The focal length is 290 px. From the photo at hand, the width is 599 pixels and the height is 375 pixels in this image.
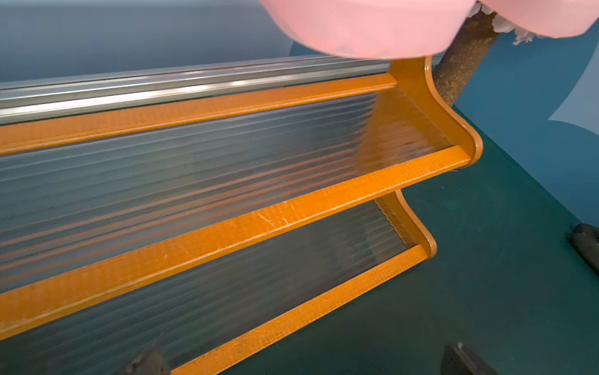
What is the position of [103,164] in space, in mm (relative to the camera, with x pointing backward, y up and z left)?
(-210, 16, 141)

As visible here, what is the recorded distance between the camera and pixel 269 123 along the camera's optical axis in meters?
0.267

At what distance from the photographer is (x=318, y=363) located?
0.298 m

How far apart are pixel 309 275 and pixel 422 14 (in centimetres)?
29.3

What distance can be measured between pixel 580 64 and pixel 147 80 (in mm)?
681

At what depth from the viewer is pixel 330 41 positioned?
8.4cm

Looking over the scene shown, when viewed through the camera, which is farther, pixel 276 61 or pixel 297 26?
pixel 276 61

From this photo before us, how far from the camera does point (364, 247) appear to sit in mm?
373

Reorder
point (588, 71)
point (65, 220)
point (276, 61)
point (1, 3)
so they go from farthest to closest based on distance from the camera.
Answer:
point (588, 71)
point (276, 61)
point (1, 3)
point (65, 220)

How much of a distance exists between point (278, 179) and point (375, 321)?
0.210m

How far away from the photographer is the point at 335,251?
36.2 centimetres

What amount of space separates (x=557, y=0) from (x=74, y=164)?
0.960 feet

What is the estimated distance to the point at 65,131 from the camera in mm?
214

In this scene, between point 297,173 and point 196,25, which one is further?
point 196,25

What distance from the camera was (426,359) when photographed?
0.321 meters

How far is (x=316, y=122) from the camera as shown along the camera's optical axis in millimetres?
281

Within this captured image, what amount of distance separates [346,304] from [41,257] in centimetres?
28.1

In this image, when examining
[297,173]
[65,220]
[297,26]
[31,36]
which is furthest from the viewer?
[31,36]

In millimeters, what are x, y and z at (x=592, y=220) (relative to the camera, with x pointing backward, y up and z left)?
(-503, -54, -523)

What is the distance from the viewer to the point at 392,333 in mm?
330

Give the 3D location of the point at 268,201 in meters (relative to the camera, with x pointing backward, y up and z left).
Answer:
(-0.217, -0.010, 0.024)

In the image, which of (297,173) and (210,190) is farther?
(297,173)

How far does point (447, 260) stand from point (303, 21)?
40.5cm
